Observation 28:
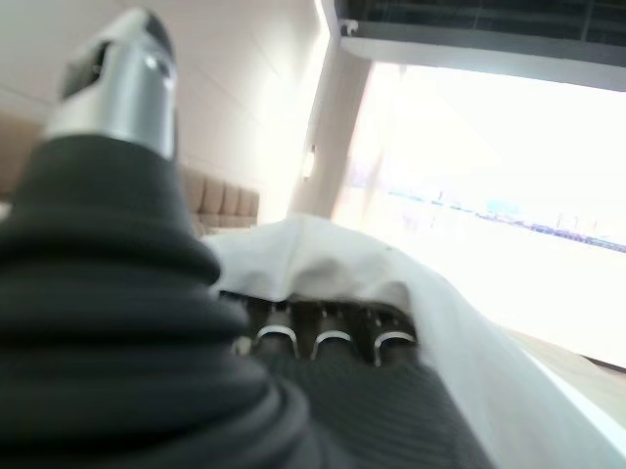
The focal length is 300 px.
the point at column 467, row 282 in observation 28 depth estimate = 2.96 meters
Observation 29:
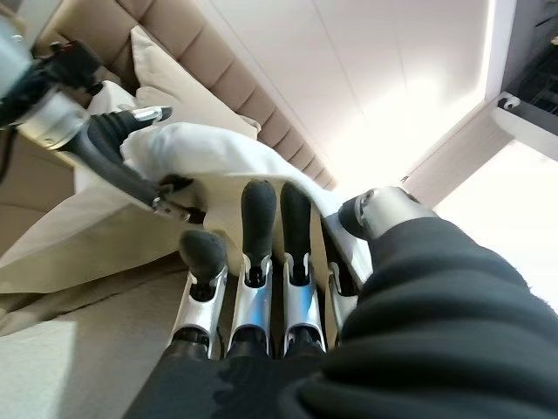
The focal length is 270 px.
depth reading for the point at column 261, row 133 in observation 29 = 1.71 meters
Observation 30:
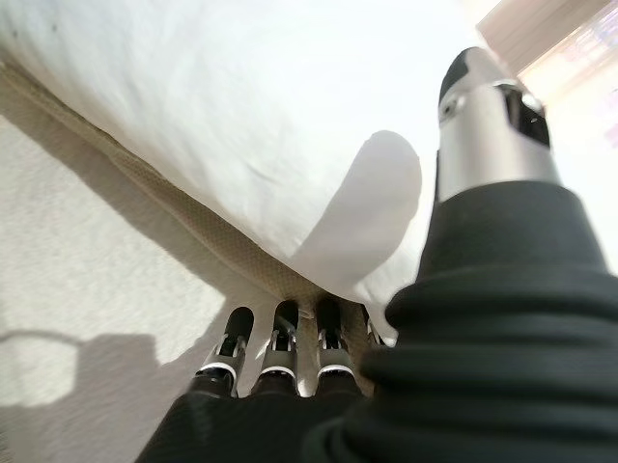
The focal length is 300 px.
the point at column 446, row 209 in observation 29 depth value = 3.22 meters
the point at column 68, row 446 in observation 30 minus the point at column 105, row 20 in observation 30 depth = 0.03 meters
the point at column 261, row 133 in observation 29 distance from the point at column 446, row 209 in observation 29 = 2.64 meters
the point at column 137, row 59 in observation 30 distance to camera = 0.11 meters
